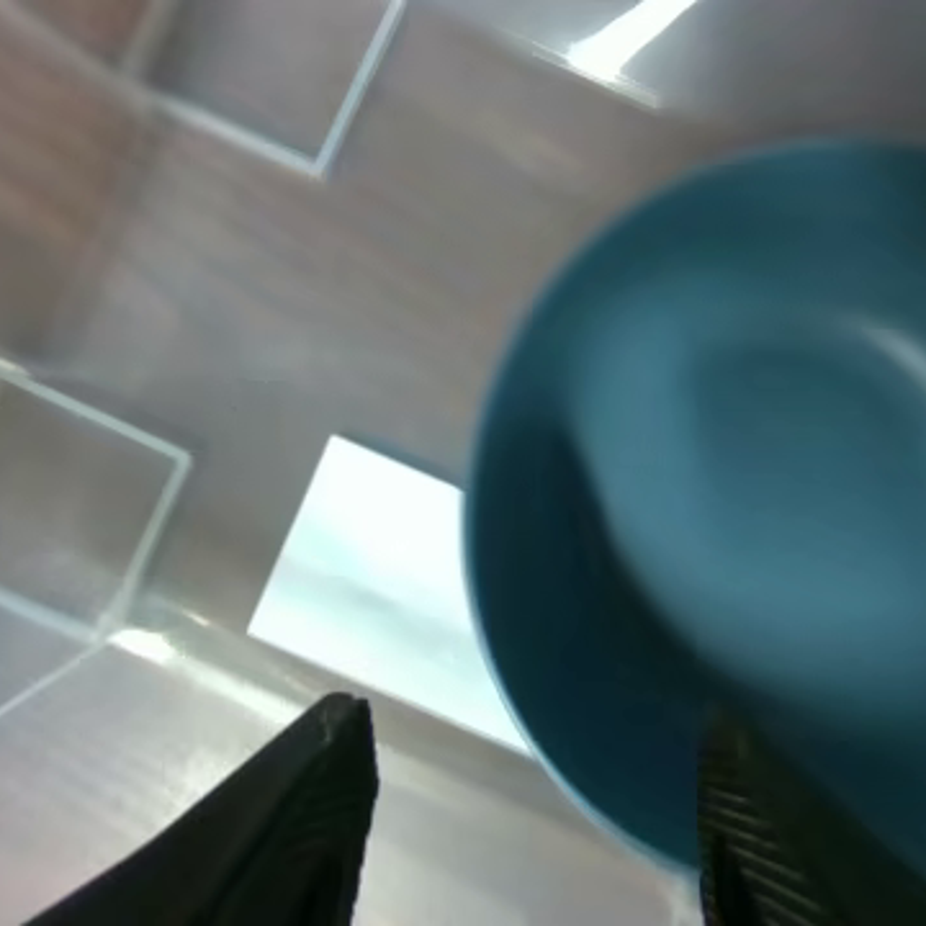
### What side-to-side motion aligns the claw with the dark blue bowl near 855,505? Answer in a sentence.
The lateral move that lines the hand up with the dark blue bowl is 3.8 in right.

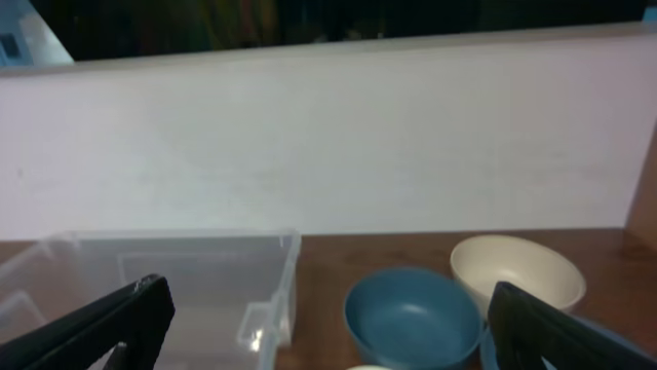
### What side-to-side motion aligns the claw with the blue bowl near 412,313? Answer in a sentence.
The lateral move that lines the hand up with the blue bowl near 412,313 is 4.9 in right.

